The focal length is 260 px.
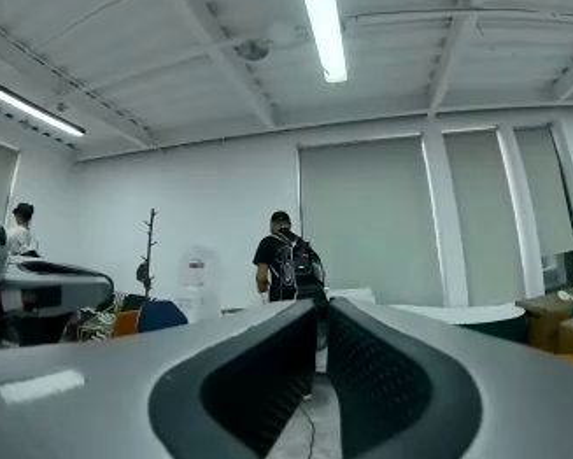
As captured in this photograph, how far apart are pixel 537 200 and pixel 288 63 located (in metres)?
3.285

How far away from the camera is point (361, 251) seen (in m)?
2.946

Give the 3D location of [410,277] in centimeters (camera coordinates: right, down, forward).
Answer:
(133.9, 57.1, 277.1)

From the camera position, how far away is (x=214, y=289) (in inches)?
127.88

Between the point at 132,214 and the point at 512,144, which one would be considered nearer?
the point at 512,144

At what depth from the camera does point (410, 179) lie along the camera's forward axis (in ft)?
9.317

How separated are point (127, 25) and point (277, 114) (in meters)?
1.861

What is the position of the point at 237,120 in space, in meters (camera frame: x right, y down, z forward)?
(-0.640, -1.341, 3.130)

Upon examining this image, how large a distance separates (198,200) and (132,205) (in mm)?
1184

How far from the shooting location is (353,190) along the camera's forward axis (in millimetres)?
3029

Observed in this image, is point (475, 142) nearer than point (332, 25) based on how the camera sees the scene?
No

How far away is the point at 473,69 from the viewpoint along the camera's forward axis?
1955 millimetres

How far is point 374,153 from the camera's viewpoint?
298.2 centimetres

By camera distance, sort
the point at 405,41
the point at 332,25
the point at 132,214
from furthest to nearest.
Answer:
the point at 132,214 > the point at 405,41 > the point at 332,25

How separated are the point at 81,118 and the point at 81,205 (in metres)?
1.714

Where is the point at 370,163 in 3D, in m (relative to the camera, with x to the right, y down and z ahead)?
(0.998, -0.765, 2.988)

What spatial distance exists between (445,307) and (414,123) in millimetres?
2129

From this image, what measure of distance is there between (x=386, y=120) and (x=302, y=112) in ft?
3.424

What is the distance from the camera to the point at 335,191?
308.5 centimetres

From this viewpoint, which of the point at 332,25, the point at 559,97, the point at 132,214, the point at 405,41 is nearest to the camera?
the point at 332,25

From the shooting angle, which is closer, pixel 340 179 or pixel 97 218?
pixel 340 179

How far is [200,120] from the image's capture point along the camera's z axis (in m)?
3.152

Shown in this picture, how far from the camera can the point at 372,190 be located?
9.708 ft
